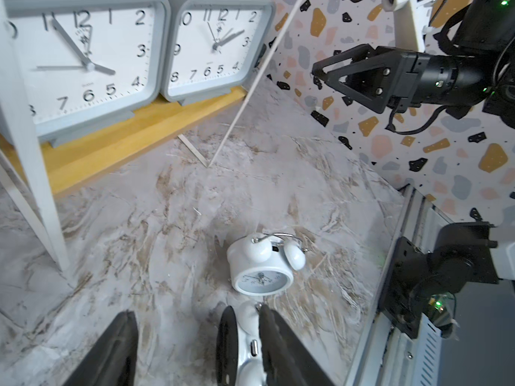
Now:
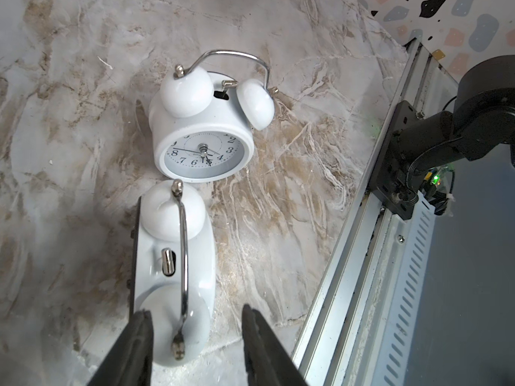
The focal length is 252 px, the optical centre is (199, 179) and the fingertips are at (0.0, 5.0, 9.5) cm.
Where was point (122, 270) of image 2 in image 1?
[208, 353]
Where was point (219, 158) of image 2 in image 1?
[269, 281]
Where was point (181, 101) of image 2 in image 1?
[255, 254]
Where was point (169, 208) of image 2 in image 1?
[254, 317]
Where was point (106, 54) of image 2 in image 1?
[197, 205]
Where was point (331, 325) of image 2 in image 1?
out of view
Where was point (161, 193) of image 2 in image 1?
[250, 308]
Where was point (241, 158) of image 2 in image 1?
[284, 283]
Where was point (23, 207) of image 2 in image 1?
[154, 303]
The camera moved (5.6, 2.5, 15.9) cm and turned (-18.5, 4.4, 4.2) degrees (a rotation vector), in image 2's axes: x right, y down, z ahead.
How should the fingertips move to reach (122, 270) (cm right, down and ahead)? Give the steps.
In image 1: (208, 353)
Lens distortion: small
Without the rotation = (208, 353) rotated by (18.5, -4.4, -4.2) degrees = (197, 251)
Parallax in x = 197 - 122 = 75 px
Pixels from centre = 197 - 199 = -2 px
Depth = (focal length * move right - pixels from centre * move ahead) / parallax = (252 * 5.6 - (-2) * 15.9) / 75 = (1411.2 - (-31.8)) / 75 = 1443 / 75 = 19.2 cm
Right of the camera: about -5.8 cm
Down from the camera: about 6.4 cm
Offset = (right, down, depth) - fingertips = (-5.8, 6.4, 19.2) - (0.0, 5.0, 9.5) = (-5.8, 1.4, 9.7) cm
Between the fingers? no
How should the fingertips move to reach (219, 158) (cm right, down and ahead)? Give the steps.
In image 1: (269, 281)
Lens distortion: small, but non-square pixels can throw off triangulation
Depth: about 21.2 cm
Right of the camera = (x - centre x) * depth / focal length = (219 - 199) * 21.2 / 252 = 1.7 cm
Down from the camera = (y - centre y) * depth / focal length = (158 - 179) * 21.2 / 252 = -1.8 cm
Offset = (right, down, depth) - fingertips = (1.7, -1.8, 21.2) - (0.0, 5.0, 9.5) = (1.7, -6.8, 11.7) cm
Between the fingers? no
